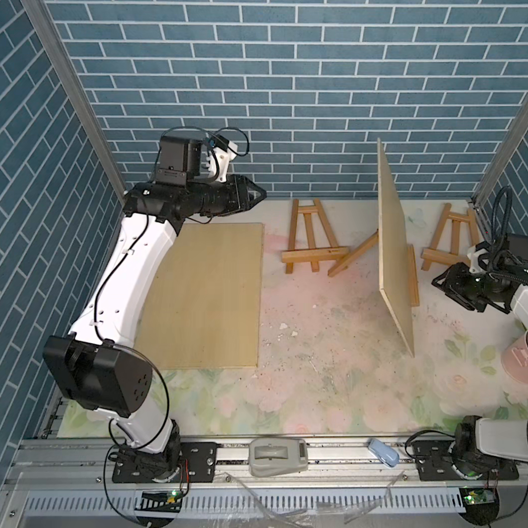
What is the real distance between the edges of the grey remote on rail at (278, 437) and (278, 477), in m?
0.08
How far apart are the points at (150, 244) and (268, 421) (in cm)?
52.3
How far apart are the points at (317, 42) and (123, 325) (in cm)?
75.5
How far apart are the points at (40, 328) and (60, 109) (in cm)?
53.2
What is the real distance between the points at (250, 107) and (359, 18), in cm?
34.6
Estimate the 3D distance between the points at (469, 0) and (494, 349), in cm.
81.0
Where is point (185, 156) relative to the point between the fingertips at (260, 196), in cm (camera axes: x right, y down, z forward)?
-10.3, -4.7, -17.1
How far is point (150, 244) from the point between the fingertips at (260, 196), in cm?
30.0
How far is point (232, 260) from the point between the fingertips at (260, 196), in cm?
35.7
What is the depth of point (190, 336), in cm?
91.5
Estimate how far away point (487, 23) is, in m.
0.85
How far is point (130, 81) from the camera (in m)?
0.95
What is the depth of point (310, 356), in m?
0.90
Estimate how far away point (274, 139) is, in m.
1.09
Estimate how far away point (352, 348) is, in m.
0.91
